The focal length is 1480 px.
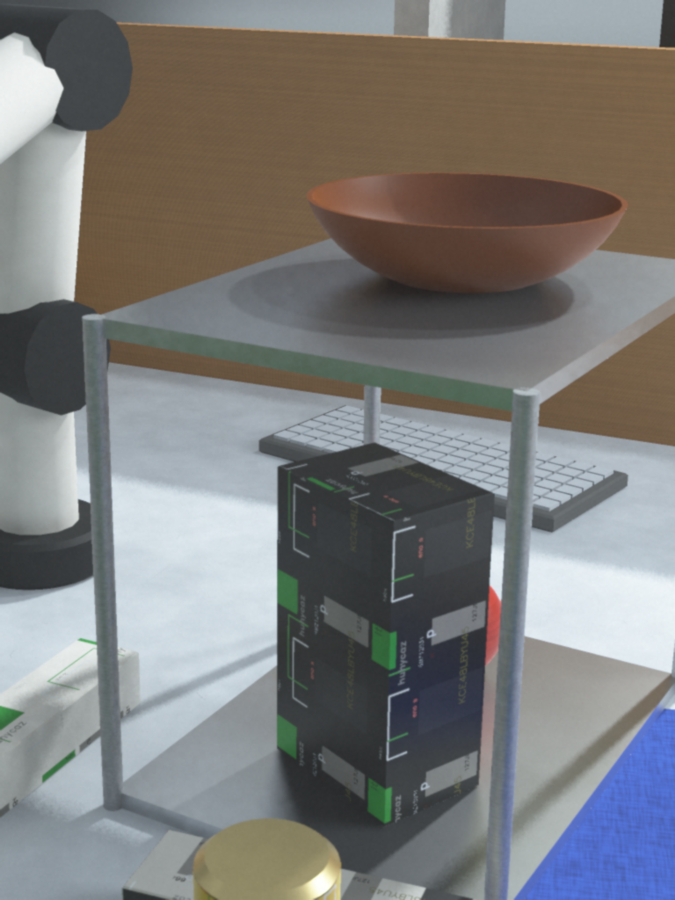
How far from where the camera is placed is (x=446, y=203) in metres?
0.859

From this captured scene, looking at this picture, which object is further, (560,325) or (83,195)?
(83,195)

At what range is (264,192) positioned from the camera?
4.795ft

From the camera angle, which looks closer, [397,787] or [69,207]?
[397,787]

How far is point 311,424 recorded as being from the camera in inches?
53.40

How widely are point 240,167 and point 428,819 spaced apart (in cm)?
85.2

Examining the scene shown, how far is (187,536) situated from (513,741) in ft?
1.760

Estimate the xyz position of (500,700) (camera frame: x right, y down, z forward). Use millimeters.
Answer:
(71, 109, 645)

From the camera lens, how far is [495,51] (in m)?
1.325

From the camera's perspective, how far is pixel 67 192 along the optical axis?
1.000 m

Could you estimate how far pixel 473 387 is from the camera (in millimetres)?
614

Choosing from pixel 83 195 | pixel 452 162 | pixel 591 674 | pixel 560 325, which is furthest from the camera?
pixel 83 195

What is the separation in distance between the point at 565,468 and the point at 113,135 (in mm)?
599

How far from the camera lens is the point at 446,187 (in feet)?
2.826

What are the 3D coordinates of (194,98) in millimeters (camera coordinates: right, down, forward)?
(-142, -348, 1462)

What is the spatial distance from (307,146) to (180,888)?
2.971ft

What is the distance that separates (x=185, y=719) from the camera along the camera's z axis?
88.4 centimetres
